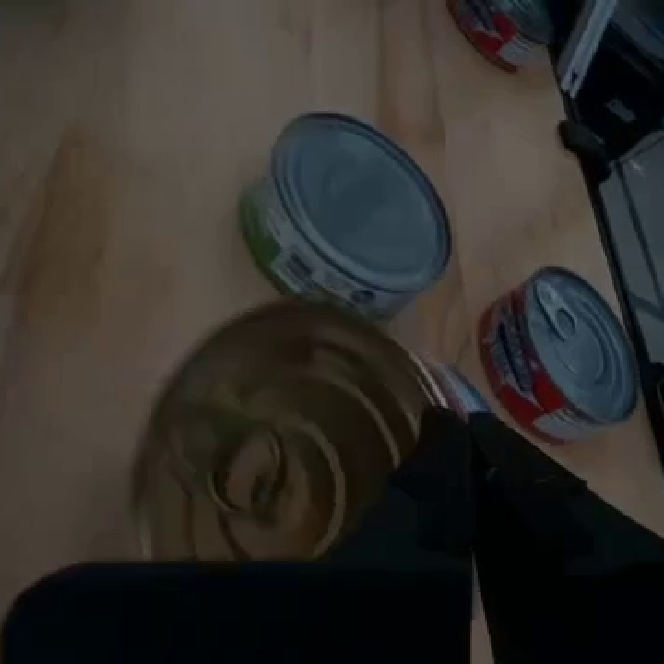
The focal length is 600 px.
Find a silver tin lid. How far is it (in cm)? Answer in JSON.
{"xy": [362, 201], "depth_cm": 23.9}
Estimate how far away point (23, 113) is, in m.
0.20
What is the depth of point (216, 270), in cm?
21.9
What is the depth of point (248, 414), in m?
0.13
